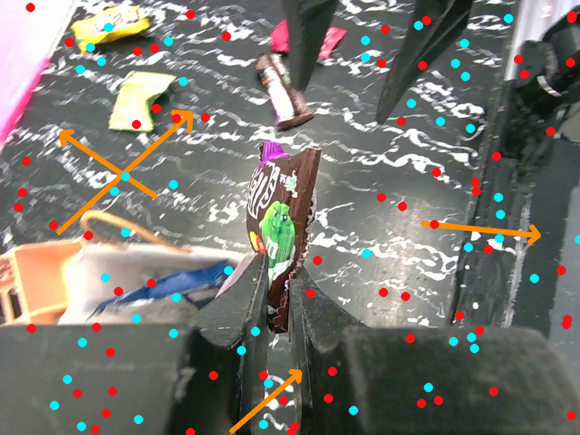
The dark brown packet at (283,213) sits 12.3 centimeters from the camera.
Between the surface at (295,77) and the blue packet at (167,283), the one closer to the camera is the surface at (295,77).
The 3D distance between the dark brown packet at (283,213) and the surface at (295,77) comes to 16.2 centimeters.
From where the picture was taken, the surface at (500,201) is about 49.6 centimeters away.
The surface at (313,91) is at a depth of 54.7 centimeters.
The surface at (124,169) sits 53.3 centimeters from the camera.
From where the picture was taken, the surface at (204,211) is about 51.2 centimeters away.
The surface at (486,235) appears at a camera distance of 48.6 centimeters.
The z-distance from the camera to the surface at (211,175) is 52.4 centimeters.
